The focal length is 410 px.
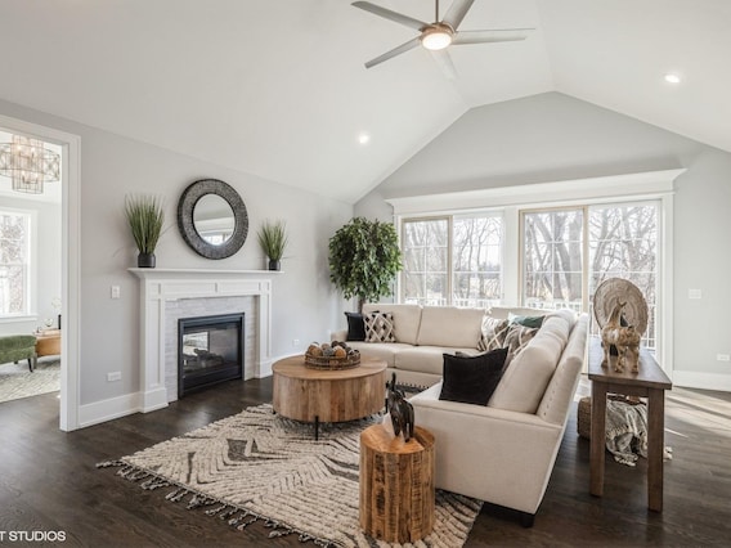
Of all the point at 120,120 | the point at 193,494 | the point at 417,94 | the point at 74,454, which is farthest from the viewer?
the point at 417,94

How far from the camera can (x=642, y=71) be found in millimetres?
3938

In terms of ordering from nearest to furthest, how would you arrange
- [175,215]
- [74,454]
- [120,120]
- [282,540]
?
[282,540], [74,454], [120,120], [175,215]

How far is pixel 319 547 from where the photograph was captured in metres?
2.01

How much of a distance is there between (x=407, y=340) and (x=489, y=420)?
3012mm

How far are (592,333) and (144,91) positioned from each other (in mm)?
5928

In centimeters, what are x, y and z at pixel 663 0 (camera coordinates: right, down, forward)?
(210, -193, 284)

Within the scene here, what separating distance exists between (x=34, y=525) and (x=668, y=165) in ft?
22.3

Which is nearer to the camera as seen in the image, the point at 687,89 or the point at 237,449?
the point at 237,449

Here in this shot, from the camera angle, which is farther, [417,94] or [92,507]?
[417,94]

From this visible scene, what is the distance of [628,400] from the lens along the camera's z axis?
11.1 ft

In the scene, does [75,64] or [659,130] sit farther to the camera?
[659,130]

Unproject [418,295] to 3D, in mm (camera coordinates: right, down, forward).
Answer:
(915, 362, 6930)

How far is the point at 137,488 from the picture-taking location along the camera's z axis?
2.55 m

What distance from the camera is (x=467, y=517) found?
2.20 m

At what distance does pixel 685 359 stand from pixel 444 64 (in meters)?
4.58

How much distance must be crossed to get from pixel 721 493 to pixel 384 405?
8.03 ft

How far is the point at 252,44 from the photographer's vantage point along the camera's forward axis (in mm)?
3607

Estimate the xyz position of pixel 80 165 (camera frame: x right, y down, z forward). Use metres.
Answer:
(-2.49, -0.95, 3.58)

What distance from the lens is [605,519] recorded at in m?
2.22

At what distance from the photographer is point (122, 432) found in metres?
3.46

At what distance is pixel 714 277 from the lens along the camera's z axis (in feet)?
15.8

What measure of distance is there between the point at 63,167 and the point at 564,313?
4920mm
